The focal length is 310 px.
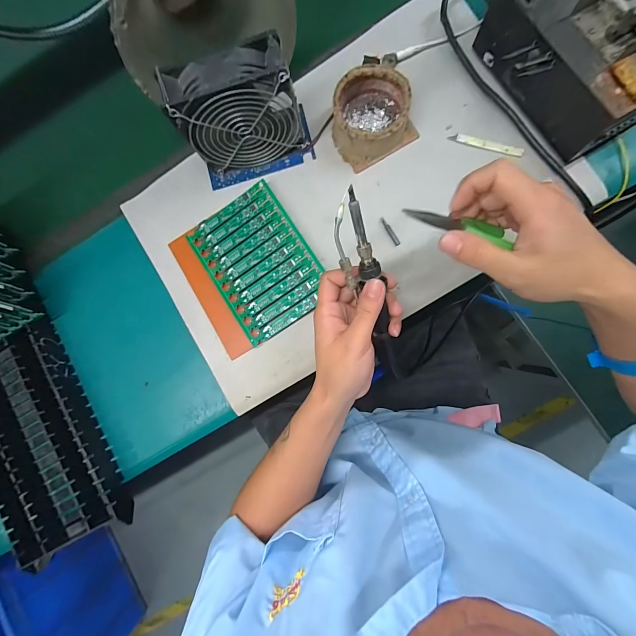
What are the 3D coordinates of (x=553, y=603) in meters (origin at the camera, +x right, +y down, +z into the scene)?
(0.136, 0.165, 0.181)

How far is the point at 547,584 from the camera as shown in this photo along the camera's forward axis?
19.0 centimetres

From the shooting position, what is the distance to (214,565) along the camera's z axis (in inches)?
12.08

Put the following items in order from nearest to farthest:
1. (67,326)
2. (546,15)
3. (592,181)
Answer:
(546,15), (592,181), (67,326)

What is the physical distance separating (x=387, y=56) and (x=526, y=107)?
17.0 centimetres

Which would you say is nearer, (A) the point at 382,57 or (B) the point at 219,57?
(B) the point at 219,57

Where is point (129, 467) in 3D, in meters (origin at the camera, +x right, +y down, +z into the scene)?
(-0.239, 0.189, 0.396)

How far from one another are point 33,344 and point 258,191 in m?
0.338

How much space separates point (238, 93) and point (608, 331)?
394 mm

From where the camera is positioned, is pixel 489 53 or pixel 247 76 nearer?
pixel 247 76

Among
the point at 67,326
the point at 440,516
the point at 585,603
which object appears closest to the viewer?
the point at 585,603

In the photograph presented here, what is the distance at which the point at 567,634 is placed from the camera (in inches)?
6.08

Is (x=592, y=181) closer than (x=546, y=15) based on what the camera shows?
No

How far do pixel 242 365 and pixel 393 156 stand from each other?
0.312m

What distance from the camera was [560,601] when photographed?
18.1cm

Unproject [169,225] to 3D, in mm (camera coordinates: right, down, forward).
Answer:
(-192, -120, 405)

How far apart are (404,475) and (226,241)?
33.8 cm

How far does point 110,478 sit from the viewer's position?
1.246ft

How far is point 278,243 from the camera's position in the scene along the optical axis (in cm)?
37.5

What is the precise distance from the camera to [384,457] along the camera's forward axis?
1.209 ft

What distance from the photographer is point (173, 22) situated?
1.156ft

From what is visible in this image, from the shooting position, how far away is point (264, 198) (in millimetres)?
379

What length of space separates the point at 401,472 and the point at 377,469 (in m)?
0.035
